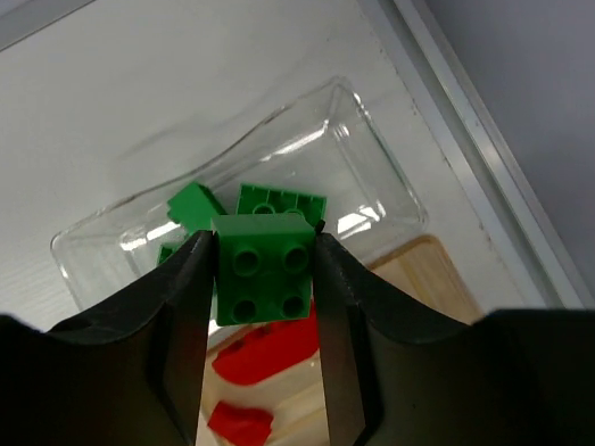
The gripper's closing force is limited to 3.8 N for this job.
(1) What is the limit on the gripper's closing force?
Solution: 3.8 N
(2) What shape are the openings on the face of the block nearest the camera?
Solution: Round, like circles
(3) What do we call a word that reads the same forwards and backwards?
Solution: It is called a palindrome.
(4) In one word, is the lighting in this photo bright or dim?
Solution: Dim
(5) Test item: indicate whether the metal rail seen at (449, 101) is located left or right of the gripper.
Solution: Right!
(6) How far ahead of the fingertips is the metal rail seen at (449, 101), measured along the gripper's pointing direction in cm?
Solution: 14.4 cm ahead.
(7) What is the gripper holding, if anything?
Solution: The gripper is holding a green block.
